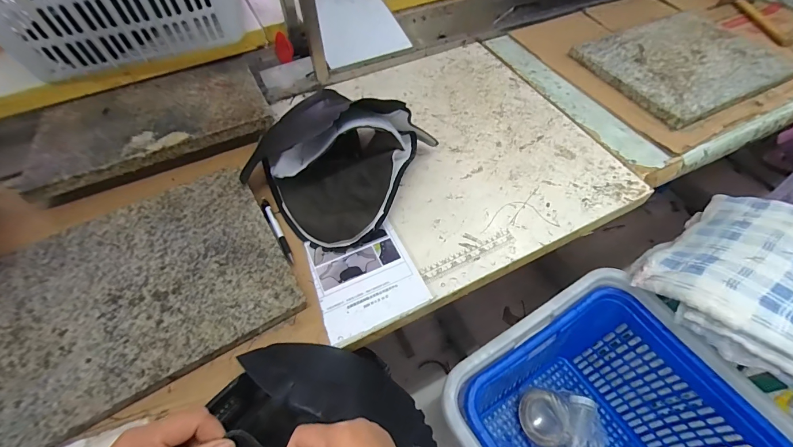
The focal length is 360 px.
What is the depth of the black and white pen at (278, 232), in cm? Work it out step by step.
Opposite edges: (262, 200), (292, 264)
Physical size across the view: about 11.0 cm
Size in pixels = sqrt((292 - 262)^2 + (264 - 200)^2) = 71 px
Depth = focal length * physical size / size in pixels = 360 * 11.0 / 71 = 55.8 cm
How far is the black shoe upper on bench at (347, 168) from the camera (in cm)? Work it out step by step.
Opposite edges: (406, 103), (288, 225)
Physical size across the view: about 27.3 cm
Size in pixels = sqrt((406 - 288)^2 + (225 - 103)^2) = 170 px
Depth = focal length * physical size / size in pixels = 360 * 27.3 / 170 = 57.8 cm
